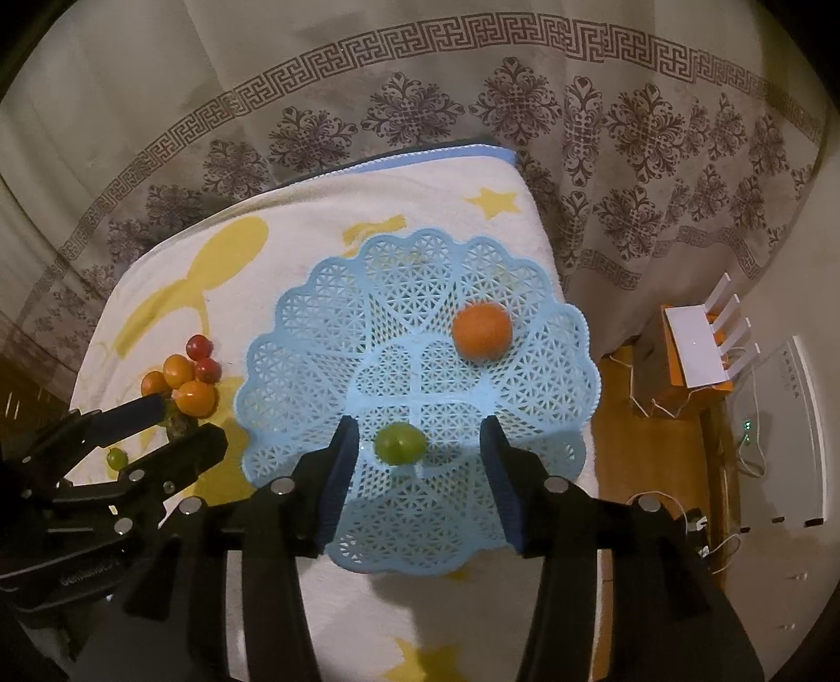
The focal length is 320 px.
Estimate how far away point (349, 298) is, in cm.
23.8
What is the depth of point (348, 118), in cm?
37.6
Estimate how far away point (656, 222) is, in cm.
35.9
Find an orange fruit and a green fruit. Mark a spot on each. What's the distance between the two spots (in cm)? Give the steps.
Orange fruit: pixel (482, 330), depth ≈ 19.3 cm
Green fruit: pixel (400, 444), depth ≈ 17.8 cm
Difference across the image ≈ 8.2 cm
Depth difference = 19.3 - 17.8 = 1.5 cm
Distance = √(difference across the image² + depth difference²) = √(8.2² + 1.5²) = 8.3 cm
